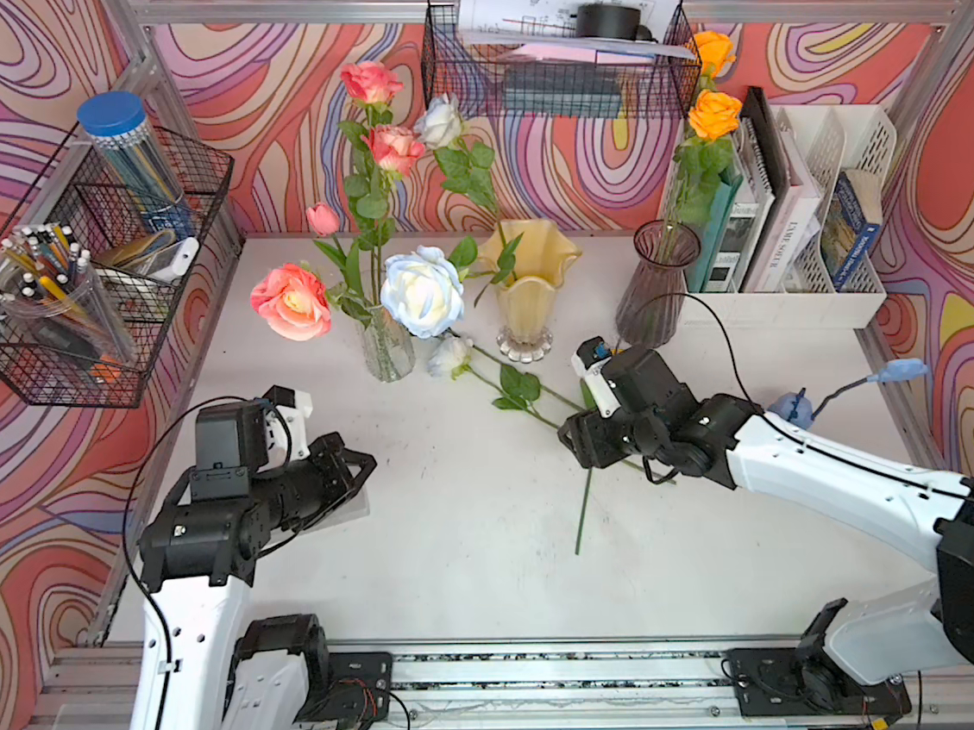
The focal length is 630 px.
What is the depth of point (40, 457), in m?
0.765
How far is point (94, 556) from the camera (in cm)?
85.0
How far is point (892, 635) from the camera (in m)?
0.556
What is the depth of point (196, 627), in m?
0.454
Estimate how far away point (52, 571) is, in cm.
77.3
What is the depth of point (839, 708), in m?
0.665
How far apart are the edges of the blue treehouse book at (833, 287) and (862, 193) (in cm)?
16.1
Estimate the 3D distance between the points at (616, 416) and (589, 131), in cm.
55.7
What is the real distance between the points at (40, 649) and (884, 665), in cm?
92.3
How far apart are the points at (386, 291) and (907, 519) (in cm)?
47.0
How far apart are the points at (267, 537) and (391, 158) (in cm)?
46.3
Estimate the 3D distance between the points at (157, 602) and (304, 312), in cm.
25.7
